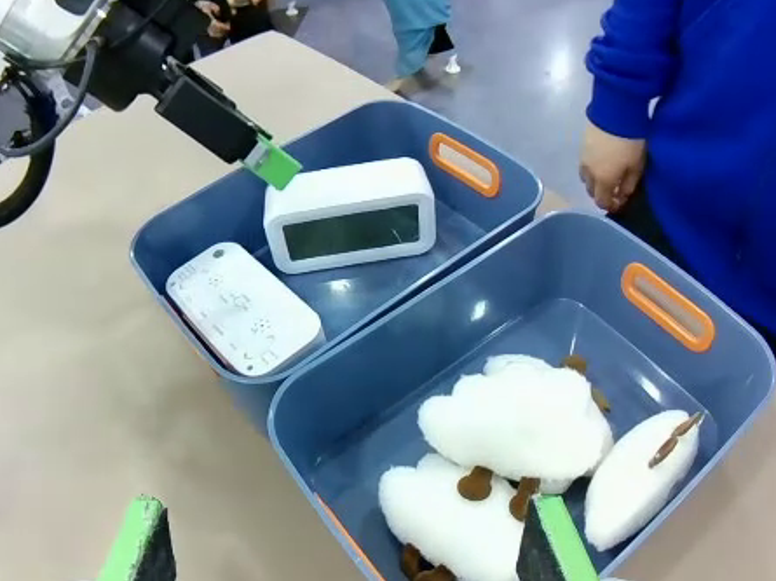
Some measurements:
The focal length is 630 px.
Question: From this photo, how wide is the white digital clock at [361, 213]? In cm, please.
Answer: 8 centimetres.

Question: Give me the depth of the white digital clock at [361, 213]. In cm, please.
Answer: 48 centimetres.

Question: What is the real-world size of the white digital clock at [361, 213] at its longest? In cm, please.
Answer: 13 centimetres.

